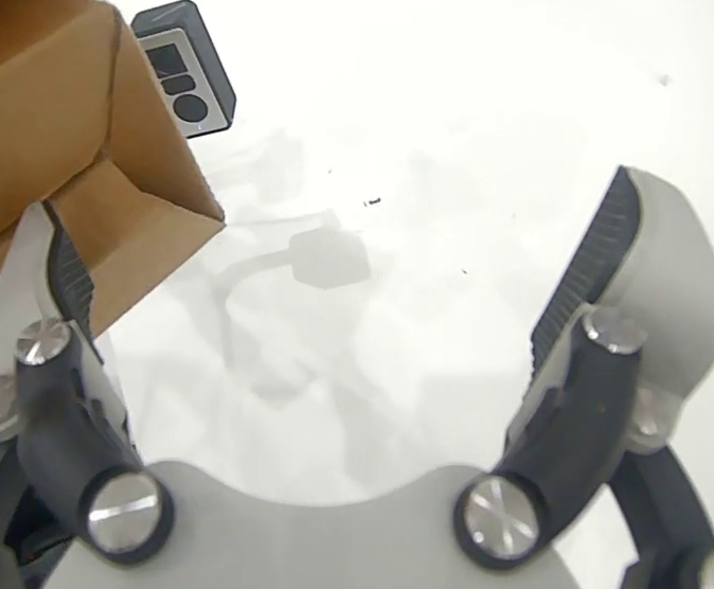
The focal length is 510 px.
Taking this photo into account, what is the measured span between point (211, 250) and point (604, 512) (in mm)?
269

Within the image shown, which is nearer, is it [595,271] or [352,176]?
[595,271]

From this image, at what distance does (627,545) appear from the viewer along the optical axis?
0.27m

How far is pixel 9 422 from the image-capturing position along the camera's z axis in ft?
0.25

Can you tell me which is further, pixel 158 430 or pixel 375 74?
pixel 375 74

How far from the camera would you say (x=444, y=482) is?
0.07 metres

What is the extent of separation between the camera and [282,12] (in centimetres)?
42.9

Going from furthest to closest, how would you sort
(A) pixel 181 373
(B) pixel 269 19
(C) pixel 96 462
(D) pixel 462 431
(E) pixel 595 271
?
(B) pixel 269 19, (A) pixel 181 373, (D) pixel 462 431, (E) pixel 595 271, (C) pixel 96 462

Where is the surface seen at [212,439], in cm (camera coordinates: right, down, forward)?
(-8.5, 8.6, 32.4)

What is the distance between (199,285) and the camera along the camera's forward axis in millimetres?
358

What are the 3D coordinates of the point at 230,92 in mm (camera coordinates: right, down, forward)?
(-64, -105, 250)

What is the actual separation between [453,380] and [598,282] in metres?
0.22

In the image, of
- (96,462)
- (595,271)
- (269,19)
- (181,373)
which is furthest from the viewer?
(269,19)

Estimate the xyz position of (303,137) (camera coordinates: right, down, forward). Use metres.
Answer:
(-0.036, -0.120, 0.378)

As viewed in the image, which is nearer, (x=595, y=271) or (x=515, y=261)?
(x=595, y=271)

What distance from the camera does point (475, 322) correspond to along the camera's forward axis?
31.1cm

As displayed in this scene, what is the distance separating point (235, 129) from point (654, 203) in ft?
1.19

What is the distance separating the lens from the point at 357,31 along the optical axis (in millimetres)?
401

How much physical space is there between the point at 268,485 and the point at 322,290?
115mm

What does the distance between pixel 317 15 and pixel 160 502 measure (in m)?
0.45

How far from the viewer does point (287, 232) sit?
35.6 cm

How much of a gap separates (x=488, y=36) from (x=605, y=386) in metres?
0.37

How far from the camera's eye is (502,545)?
0.06m
